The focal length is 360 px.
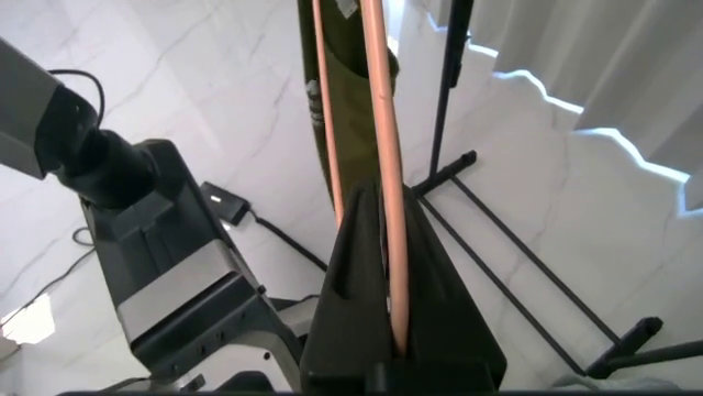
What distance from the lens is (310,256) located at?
3.917 feet

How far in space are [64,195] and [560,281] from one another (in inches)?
71.59

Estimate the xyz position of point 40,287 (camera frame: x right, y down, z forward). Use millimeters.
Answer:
(-1065, 307, 1216)

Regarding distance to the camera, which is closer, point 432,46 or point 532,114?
point 532,114

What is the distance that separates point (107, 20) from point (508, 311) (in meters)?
2.505

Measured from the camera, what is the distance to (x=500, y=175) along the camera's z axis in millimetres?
1284

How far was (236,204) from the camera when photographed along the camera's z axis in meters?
1.273

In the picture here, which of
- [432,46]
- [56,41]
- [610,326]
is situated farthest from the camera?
[56,41]

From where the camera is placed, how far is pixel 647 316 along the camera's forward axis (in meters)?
1.004

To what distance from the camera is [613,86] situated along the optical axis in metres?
1.160

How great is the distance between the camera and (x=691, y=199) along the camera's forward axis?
1.124m

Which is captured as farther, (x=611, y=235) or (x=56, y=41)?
(x=56, y=41)

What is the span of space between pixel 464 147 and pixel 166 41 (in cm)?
162.0

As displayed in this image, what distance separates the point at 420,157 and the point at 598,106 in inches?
25.11

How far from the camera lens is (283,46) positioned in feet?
5.780

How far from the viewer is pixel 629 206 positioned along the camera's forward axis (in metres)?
1.167

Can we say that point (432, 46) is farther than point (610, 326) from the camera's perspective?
Yes

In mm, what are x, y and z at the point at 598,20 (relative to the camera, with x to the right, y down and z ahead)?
(795, -567, 1120)

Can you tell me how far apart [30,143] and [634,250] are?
143.3 centimetres

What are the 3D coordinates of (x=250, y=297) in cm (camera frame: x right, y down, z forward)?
(-11.1, 11.3, 40.6)

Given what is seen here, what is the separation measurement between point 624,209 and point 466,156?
53.7 cm

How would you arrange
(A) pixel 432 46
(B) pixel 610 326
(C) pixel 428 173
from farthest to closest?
1. (A) pixel 432 46
2. (C) pixel 428 173
3. (B) pixel 610 326

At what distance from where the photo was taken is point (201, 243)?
1.399 ft
